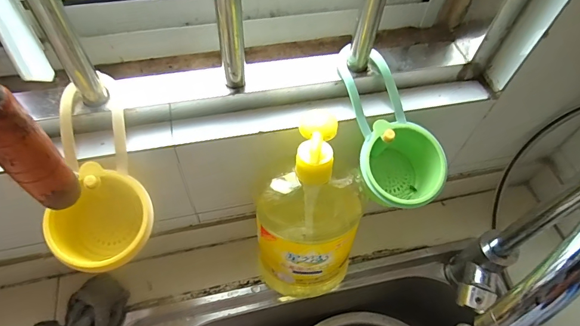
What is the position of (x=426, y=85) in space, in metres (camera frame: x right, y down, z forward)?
(0.162, -0.092, 0.443)

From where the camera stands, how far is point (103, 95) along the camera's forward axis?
345 millimetres

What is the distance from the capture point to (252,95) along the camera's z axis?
14.49 inches

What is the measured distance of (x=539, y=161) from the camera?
58.0cm

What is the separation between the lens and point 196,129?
373 mm

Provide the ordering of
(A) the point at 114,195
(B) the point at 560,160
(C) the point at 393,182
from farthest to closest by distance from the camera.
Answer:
(B) the point at 560,160 → (C) the point at 393,182 → (A) the point at 114,195

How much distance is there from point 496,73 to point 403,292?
0.363 meters

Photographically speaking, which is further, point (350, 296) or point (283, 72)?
point (350, 296)

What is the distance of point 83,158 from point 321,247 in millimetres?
245

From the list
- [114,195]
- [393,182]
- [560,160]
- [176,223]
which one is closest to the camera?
[114,195]

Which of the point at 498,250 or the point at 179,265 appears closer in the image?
the point at 498,250

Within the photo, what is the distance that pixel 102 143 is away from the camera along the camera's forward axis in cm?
35.0

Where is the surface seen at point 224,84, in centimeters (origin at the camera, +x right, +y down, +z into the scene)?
(-6.5, -7.8, 37.2)

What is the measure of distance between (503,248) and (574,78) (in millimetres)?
271

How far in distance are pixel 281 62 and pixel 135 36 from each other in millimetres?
154

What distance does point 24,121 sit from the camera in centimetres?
19.0

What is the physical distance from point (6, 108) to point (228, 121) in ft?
0.717

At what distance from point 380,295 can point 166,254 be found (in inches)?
13.46

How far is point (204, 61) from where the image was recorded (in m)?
0.416

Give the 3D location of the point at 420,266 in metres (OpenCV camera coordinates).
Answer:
(0.189, 0.150, 0.542)

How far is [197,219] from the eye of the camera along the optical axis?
489 mm

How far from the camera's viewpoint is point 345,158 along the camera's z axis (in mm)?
399

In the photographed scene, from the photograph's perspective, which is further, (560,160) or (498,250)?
(560,160)
